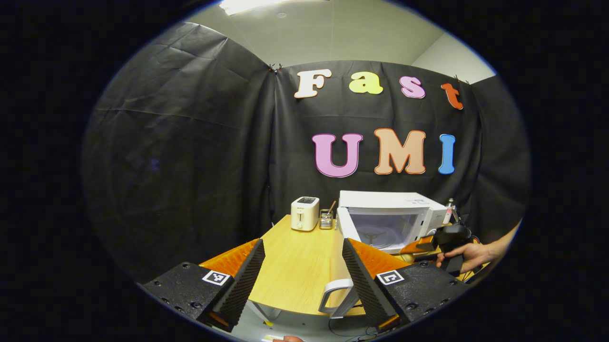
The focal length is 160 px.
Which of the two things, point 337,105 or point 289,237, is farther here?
point 337,105

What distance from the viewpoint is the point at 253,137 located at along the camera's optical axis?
83.8 centimetres

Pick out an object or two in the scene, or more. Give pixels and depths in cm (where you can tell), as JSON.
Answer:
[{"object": "wooden table", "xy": [295, 266], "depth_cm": 42.3}, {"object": "white microwave", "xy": [390, 216]}, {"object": "small wire rack", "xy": [326, 219]}, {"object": "toaster", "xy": [305, 213], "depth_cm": 68.9}]

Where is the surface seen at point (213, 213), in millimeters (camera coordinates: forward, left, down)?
(564, 401, 199)

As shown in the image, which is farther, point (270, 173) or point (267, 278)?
point (270, 173)

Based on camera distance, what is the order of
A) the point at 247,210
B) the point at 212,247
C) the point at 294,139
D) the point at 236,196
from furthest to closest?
the point at 294,139
the point at 247,210
the point at 236,196
the point at 212,247

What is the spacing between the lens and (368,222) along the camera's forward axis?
596 millimetres

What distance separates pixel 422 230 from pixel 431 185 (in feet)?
1.750

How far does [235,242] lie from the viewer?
661 mm

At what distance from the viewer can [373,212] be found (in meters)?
0.422

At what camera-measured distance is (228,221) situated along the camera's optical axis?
25.16 inches

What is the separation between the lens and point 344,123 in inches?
33.28

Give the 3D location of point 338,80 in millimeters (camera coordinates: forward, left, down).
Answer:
(832, -234, -728)

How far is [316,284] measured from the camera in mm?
330

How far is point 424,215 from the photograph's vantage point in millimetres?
377

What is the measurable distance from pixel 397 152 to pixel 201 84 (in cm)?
108.6

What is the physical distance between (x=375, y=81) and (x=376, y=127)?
397 millimetres

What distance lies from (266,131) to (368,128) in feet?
2.058
